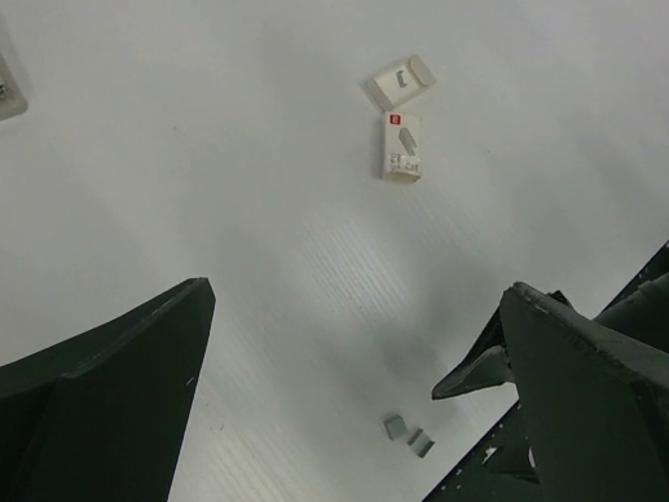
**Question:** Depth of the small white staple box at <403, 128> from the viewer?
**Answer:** ~0.399 m

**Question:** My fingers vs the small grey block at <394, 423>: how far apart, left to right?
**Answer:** 0.029 m to the right

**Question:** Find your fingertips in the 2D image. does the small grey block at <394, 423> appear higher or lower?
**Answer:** lower

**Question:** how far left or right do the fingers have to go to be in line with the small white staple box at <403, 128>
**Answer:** 0.038 m to the right

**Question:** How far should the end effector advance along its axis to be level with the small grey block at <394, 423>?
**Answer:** ~0.042 m

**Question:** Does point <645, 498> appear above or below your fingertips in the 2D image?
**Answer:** below

